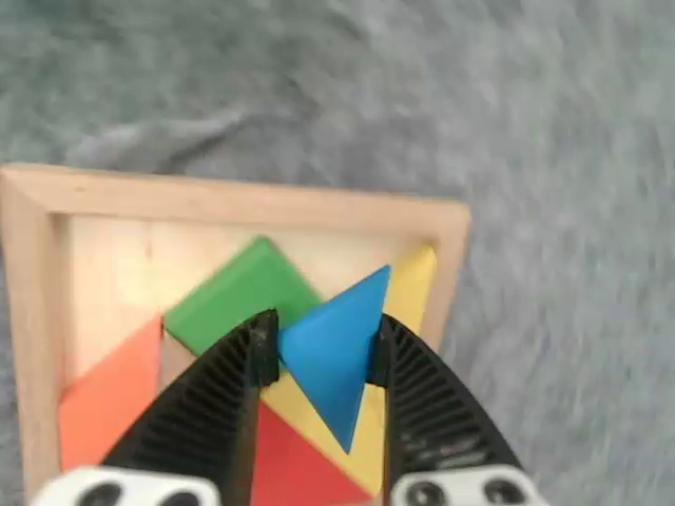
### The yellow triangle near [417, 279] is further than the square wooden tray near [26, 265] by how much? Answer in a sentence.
My estimate is 0.037 m.

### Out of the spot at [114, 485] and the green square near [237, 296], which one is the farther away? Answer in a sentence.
The farther one is the green square near [237, 296].

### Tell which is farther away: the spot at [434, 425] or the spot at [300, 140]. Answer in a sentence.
It's the spot at [300, 140].

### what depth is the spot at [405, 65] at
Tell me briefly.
About 0.141 m.

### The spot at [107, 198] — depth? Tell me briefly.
Depth: 0.122 m.

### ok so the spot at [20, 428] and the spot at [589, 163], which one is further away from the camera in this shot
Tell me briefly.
Farther: the spot at [589, 163]

